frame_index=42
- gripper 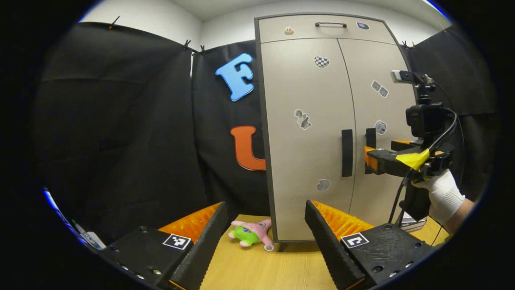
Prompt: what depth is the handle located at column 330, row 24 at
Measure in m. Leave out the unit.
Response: 0.321

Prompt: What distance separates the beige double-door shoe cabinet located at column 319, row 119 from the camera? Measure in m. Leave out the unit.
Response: 0.386

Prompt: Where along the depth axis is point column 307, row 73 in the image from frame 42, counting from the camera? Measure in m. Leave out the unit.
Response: 0.372

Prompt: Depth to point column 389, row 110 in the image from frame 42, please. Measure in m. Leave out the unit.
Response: 0.318

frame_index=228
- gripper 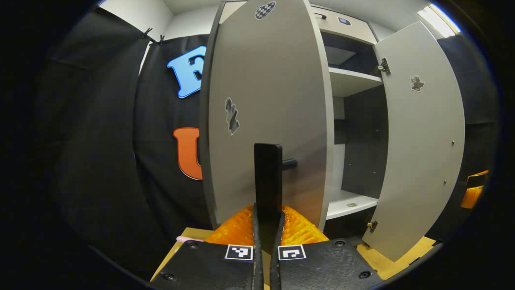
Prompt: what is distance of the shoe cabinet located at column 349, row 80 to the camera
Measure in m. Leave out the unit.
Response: 0.341

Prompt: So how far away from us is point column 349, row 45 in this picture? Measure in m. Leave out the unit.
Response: 0.335

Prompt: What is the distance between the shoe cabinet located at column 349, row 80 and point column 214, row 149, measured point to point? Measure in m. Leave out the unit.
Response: 0.392

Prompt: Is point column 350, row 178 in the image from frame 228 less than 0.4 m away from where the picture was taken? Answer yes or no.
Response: no

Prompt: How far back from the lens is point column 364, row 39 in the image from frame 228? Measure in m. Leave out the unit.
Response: 0.268

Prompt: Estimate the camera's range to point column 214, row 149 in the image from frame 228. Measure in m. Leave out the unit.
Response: 0.262

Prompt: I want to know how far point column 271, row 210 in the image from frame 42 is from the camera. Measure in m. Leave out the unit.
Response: 0.476

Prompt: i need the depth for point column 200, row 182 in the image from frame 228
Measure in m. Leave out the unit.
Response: 0.684

